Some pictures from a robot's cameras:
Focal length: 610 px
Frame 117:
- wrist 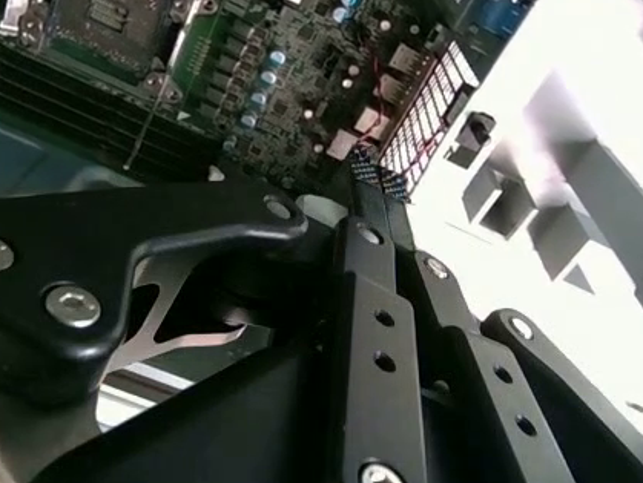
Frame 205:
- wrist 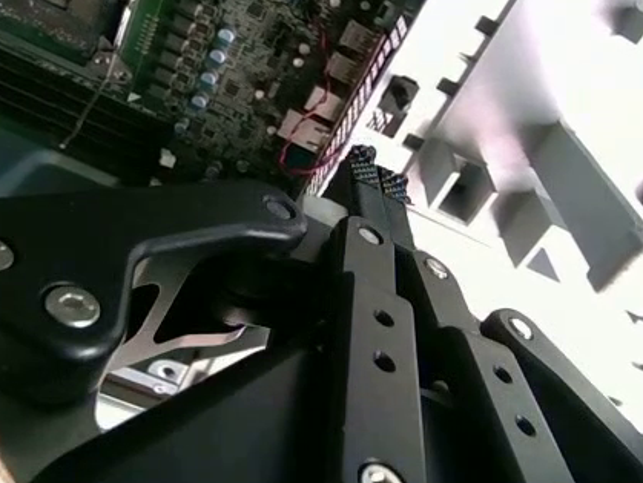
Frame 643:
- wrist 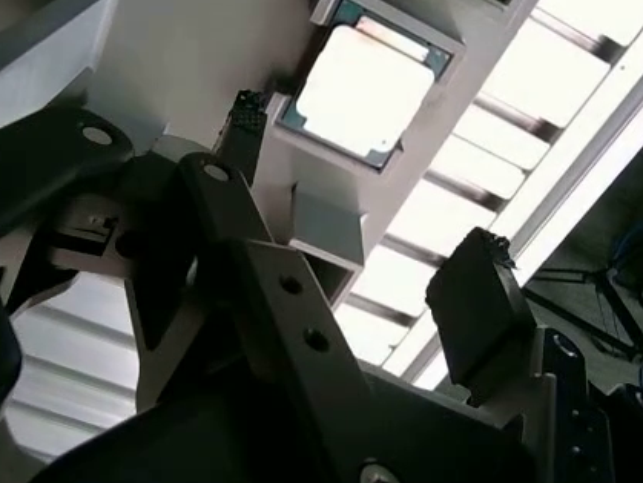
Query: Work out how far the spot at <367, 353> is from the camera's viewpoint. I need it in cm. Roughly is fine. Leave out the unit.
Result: 34
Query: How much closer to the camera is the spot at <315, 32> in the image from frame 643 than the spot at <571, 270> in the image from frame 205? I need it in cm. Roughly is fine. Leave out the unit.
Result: 19
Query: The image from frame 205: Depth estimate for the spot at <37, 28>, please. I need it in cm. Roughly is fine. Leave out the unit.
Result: 33
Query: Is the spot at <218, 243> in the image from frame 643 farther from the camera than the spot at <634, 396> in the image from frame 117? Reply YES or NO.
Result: NO
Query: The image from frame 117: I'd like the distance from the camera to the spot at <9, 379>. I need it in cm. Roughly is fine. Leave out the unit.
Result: 7
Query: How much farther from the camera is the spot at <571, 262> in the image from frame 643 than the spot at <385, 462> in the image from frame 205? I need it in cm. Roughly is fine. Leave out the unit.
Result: 127
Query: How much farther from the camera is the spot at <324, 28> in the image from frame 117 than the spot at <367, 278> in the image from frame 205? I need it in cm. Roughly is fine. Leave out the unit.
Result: 22
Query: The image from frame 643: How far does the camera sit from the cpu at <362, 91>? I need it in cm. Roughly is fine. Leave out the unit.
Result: 23
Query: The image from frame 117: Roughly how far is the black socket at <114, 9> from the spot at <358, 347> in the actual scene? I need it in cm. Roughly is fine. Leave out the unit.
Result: 30
